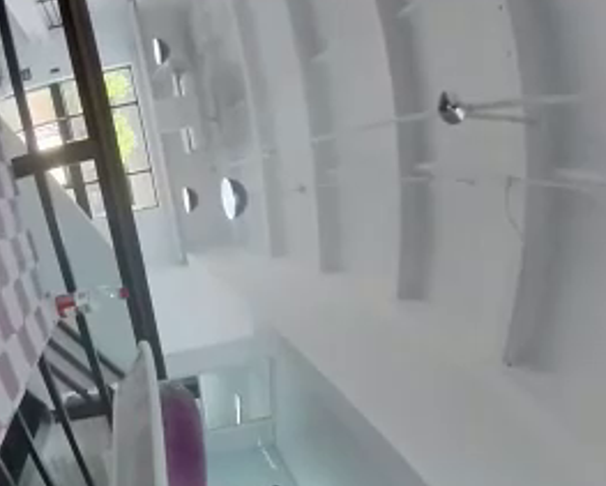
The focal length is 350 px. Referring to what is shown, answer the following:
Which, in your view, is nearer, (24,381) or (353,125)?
(24,381)

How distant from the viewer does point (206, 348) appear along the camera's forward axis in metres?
4.005

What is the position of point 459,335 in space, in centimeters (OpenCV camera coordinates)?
(168.7, 85.6, 384.7)

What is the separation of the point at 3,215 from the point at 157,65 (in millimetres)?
6819

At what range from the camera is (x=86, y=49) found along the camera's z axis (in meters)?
0.882

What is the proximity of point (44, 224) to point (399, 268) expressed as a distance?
159.25 inches

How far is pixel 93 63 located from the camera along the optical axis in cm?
89.9

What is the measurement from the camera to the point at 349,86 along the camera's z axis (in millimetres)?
4704

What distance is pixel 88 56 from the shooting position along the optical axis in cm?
88.8

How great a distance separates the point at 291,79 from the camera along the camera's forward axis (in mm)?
5479

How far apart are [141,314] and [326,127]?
4.574 meters

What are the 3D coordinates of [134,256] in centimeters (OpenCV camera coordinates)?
(-50.6, 2.1, 101.9)

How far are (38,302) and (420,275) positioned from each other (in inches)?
159.79

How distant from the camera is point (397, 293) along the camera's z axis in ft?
14.856

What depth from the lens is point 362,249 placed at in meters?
4.914
